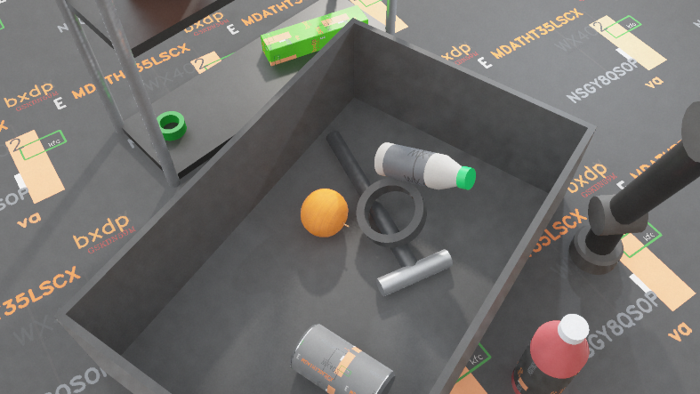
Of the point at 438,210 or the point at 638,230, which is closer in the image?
the point at 638,230

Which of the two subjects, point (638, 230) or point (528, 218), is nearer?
point (638, 230)

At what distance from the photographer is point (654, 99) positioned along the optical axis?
1136 millimetres

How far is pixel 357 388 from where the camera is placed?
2.577 ft

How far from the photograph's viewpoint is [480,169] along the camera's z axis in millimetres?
1047

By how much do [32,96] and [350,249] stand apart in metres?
0.641

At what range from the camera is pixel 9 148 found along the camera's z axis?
42.42 inches

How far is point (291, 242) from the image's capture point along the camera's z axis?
971 millimetres

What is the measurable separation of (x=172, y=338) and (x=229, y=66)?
50.9 cm

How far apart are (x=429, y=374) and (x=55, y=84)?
2.701 ft

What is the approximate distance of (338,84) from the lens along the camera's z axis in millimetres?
1055

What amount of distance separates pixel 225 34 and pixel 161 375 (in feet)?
2.172

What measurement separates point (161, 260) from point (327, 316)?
0.778 feet

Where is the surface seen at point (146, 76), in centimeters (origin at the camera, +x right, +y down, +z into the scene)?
(-36.8, -21.9, 117.1)

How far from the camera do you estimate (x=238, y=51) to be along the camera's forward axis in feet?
3.888

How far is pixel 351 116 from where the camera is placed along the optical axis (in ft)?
3.644

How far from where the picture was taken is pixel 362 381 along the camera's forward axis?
2.580ft

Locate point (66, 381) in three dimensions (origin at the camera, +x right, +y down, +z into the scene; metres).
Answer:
(-0.373, 0.242, 0.858)

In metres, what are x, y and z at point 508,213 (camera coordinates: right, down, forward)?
(0.244, 0.026, 0.998)

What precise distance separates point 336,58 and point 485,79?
232mm
